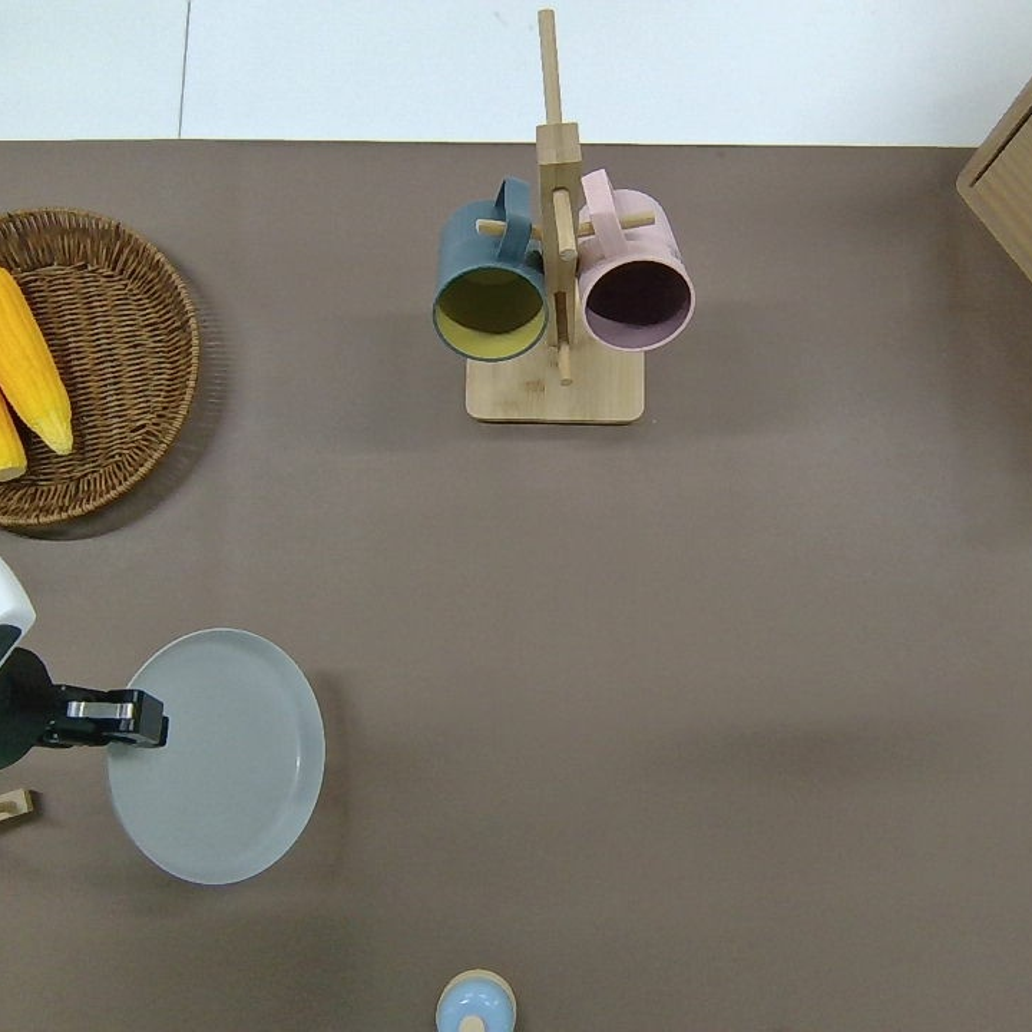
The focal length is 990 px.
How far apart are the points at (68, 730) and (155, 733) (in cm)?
8.1
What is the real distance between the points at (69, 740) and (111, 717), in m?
0.032
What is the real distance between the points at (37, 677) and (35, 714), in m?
0.023
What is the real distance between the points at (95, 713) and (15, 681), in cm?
5.5
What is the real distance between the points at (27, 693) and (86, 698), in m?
0.039
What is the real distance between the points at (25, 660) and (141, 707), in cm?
7.3
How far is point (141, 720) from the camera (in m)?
0.630
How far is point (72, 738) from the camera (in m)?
0.625
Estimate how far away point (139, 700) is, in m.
0.625
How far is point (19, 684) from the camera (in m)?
0.573
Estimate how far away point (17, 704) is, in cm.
57.0
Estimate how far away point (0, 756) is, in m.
0.572
